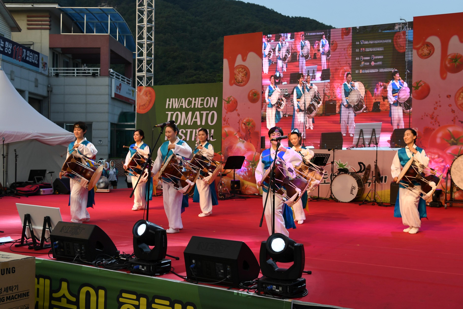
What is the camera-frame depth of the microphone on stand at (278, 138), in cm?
368.6
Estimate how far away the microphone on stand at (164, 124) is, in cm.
398.4
